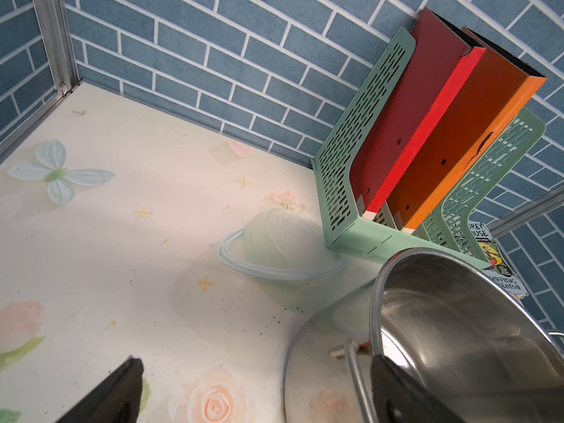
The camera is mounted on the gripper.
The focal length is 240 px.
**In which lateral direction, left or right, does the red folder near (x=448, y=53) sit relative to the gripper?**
right

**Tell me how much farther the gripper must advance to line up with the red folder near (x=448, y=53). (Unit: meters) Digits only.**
0.257

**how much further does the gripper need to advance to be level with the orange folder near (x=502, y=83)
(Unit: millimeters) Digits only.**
254

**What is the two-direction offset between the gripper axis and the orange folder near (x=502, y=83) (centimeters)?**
right 28.6, then up 10.4

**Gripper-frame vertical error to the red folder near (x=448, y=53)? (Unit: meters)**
up 0.130

